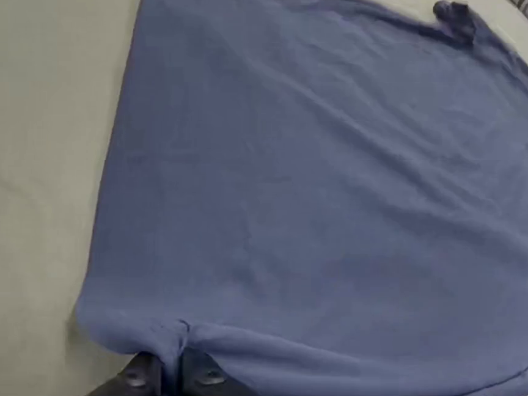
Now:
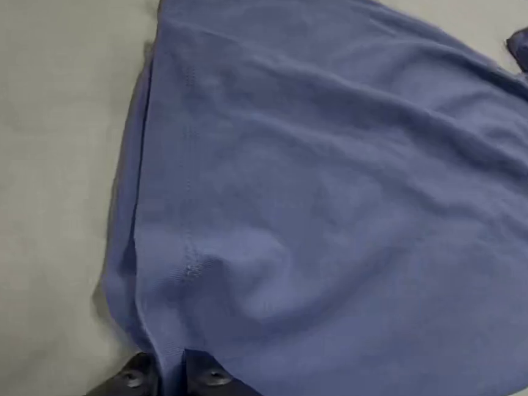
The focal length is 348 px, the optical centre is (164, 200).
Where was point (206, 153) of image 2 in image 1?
[144, 191]
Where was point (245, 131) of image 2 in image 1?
[176, 171]
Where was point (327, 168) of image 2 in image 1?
[248, 195]
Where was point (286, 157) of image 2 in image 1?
[211, 189]
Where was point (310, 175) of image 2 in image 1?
[233, 202]
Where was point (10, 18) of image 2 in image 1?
out of view
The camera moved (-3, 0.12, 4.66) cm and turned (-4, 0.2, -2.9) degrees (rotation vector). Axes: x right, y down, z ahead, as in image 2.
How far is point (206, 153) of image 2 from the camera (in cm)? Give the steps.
In image 1: (144, 191)
Lens distortion: small
Corrected for the turn = (144, 191) rotated by (4, -0.2, 2.9) degrees = (144, 166)
Shift in x = 144 - 206 = -62 px
Pixels from centre = 144 - 164 = -20 px
Depth = (focal length × move right - pixels from centre × move ahead) / shift = (348 × (-3) - (-20) × 4.66) / (-62) = (-1044 - (-93.2)) / (-62) = -950.8 / (-62) = 15.3 cm
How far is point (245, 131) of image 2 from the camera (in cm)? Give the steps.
In image 1: (176, 171)
Lens distortion: small
Corrected for the turn = (176, 171) rotated by (4, -0.2, 2.9) degrees = (177, 147)
Shift in x = 177 - 245 = -68 px
Pixels from centre = 177 - 164 = 13 px
Depth = (focal length × move right - pixels from centre × move ahead) / shift = (348 × (-3) - 13 × 4.66) / (-68) = (-1044 - 60.58) / (-68) = -1104.58 / (-68) = 16.2 cm
